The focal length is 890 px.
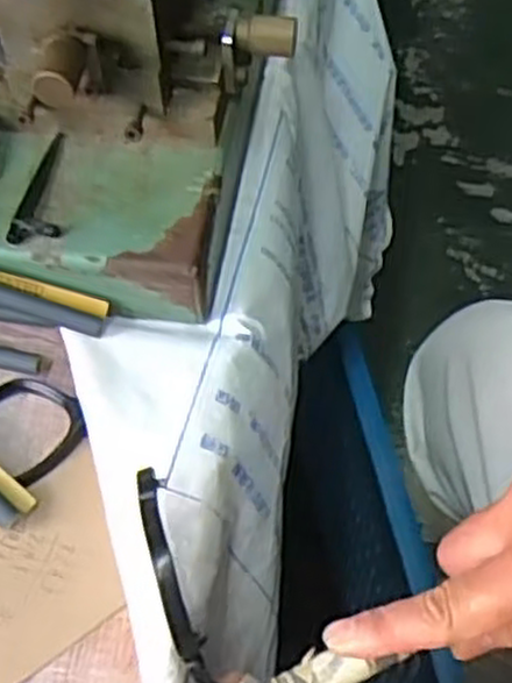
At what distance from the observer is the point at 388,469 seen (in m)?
0.756

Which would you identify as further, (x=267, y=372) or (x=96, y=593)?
(x=267, y=372)

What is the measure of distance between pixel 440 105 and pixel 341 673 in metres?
1.458

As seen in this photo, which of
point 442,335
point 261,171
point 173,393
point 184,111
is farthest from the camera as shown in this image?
point 442,335

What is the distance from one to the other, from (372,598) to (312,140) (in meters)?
0.450

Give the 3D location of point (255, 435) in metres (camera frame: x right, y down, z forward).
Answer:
(0.000, 0.043, 0.401)

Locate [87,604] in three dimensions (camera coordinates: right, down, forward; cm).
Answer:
(-6.6, 10.4, 34.4)

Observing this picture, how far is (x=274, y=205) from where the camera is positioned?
1.539 ft

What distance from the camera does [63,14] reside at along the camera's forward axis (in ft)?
1.266

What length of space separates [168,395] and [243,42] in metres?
0.169

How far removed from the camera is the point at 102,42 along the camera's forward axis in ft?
1.289

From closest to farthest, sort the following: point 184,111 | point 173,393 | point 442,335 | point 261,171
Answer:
point 173,393 < point 184,111 < point 261,171 < point 442,335

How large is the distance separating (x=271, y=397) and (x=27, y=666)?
163mm

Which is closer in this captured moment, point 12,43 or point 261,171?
point 12,43

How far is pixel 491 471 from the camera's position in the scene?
586 millimetres

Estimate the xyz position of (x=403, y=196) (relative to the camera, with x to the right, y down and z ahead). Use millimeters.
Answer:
(240, -236, 1460)

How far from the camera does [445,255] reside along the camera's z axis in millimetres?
1401

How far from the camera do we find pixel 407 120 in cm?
158.3

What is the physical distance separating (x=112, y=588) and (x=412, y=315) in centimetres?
102.0

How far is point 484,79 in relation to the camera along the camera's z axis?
1668mm

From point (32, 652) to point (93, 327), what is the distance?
14.4 centimetres

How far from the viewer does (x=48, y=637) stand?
0.337m

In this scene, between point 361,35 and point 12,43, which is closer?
point 12,43
